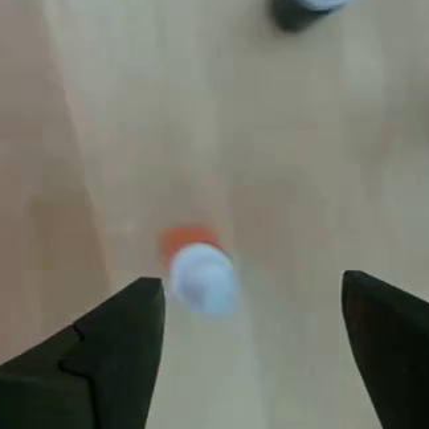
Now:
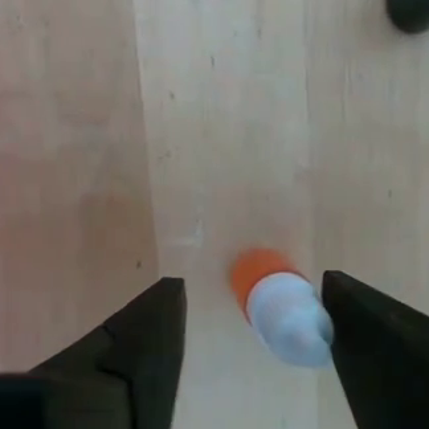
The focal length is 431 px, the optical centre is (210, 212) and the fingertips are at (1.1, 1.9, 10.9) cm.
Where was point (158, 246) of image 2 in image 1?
[100, 236]
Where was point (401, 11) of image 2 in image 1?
[280, 12]
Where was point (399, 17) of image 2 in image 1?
[280, 17]
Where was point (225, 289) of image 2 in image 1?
[158, 263]
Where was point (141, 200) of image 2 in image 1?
[79, 199]
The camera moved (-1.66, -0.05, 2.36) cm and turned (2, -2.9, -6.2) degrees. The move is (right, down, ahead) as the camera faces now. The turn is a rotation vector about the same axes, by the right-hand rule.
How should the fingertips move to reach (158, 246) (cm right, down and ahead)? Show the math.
Same point in image 1: (100, 236)
Lens distortion: small
Without the rotation = (100, 236) rotated by (-2, 2.9, 6.2) degrees = (120, 240)
Shift in x = 120 - 158 = -38 px
Pixels from centre = 120 - 210 = -90 px
Depth = (focal length × move right - pixels from centre × move ahead) / shift = (431 × (-1.66) - (-90) × 2.36) / (-38) = (-715.46 - (-212.4)) / (-38) = -503.06 / (-38) = 13.2 cm
Right of the camera = (x - centre x) × depth / focal length = (158 - 210) × 13.2 / 431 = -1.6 cm
Down from the camera = (y - centre y) × depth / focal length = (246 - 212) × 13.2 / 431 = 1.0 cm
From the fingertips = (right, down, depth) - fingertips = (-1.6, 1.0, 13.2) - (1.1, 1.9, 10.9) = (-2.7, -0.9, 2.3) cm
Is that point where the fingertips would close? no
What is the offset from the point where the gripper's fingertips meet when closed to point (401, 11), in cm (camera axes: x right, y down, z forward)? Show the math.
Same point in image 1: (280, 12)
Lens distortion: small
Without the rotation = (280, 12) rotated by (-2, 2.9, 6.2) degrees = (322, 38)
Shift in x = 322 - 401 = -79 px
Pixels from centre = 322 - 210 = 112 px
Depth = (focal length × move right - pixels from centre × move ahead) / shift = (431 × (-1.66) - 112 × 2.36) / (-79) = (-715.46 - 264.32) / (-79) = -979.78 / (-79) = 12.4 cm
Right of the camera ≈ 5.6 cm
Down from the camera ≈ -5.9 cm
From the fingertips = (right, down, depth) - fingertips = (5.6, -5.9, 12.4) - (1.1, 1.9, 10.9) = (4.5, -7.8, 1.5) cm
Is that point where the fingertips would close? no
